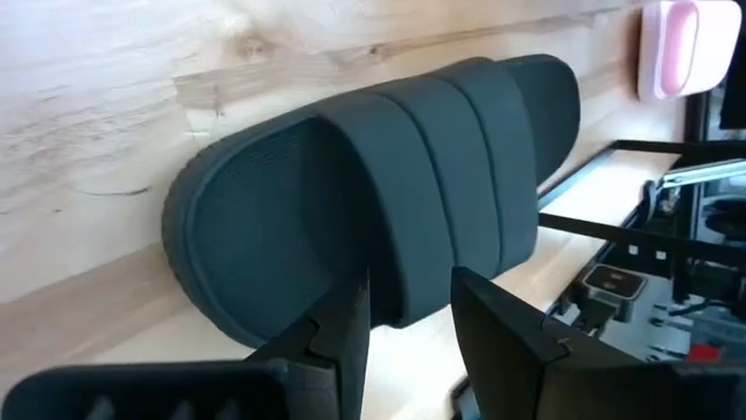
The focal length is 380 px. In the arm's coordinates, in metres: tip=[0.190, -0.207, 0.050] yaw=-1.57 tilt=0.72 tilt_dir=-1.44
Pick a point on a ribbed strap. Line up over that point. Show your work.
Ribbed strap: at (467, 175)
Where the gripper would land: (303, 231)
Offset right in the picture ≈ 0.038 m
Offset up in the picture ≈ 0.025 m
Picture right, in the arm's axes = (cos(yaw), sin(yaw)) = (cos(-1.57), sin(-1.57)) = (0.001, -1.000)
Picture up, in the arm's axes = (-sin(yaw), cos(yaw)) = (1.000, 0.001)
Move = offset right × picture right + offset up × picture up = 0.038 × (0.001, -1.000) + 0.025 × (1.000, 0.001) = (0.025, -0.038) m
New position = tip + move = (0.190, -0.207) + (0.025, -0.038) = (0.215, -0.245) m
Distance to move = √(0.025² + (-0.038)²) = 0.045 m
Already lined up (within 0.02 m)? 0.045 ≥ 0.02, so no
